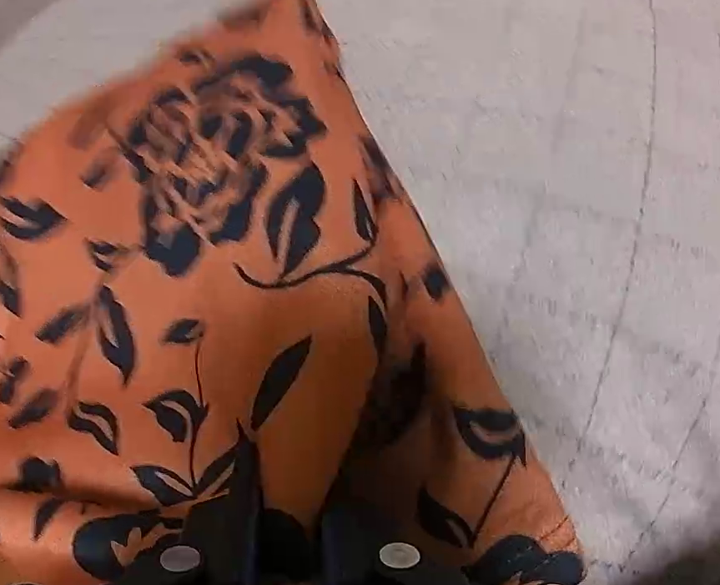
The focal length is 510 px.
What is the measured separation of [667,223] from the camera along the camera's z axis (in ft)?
0.48

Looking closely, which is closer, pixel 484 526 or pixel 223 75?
pixel 484 526

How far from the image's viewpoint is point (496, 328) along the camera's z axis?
6.08 inches

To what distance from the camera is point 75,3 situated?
38.1 centimetres

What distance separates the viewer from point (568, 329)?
0.479 ft

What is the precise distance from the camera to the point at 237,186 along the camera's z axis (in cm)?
18.0

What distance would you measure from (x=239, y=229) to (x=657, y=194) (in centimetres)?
14.7

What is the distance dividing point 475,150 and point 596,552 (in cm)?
14.0

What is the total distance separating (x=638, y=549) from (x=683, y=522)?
0.02m

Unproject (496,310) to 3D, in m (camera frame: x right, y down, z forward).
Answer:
(0.043, 0.005, 0.157)

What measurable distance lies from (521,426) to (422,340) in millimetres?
38

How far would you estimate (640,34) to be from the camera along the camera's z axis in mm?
176

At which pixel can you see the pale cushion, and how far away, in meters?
(646, 170), 0.156 meters

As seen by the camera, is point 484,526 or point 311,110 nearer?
point 484,526

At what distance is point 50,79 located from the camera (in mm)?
329

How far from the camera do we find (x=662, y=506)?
0.12m

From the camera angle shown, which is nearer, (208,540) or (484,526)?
(208,540)

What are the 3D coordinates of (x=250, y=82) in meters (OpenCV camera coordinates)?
(-0.045, -0.092, 0.204)
